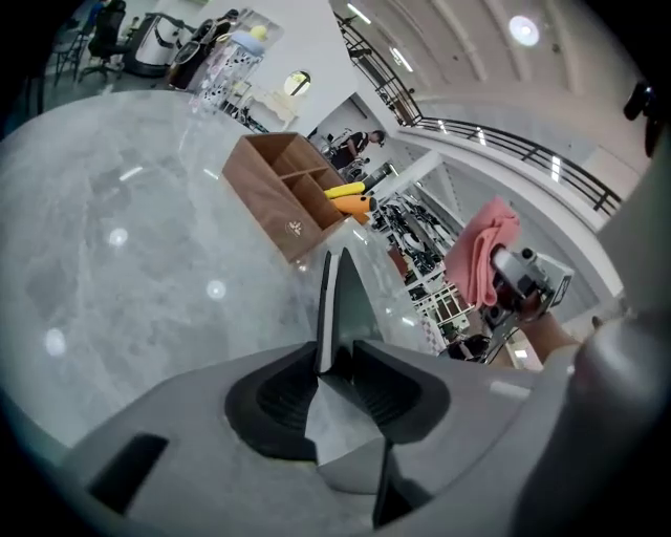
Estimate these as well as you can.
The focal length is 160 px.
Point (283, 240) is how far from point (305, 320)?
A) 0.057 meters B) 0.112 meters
B
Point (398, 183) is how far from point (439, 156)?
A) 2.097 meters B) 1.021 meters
B
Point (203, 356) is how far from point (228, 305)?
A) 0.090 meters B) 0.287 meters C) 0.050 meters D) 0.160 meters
C
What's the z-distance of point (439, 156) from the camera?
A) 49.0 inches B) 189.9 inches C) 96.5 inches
C
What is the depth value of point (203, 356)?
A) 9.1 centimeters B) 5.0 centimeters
A
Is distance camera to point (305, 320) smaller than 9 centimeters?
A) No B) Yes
A
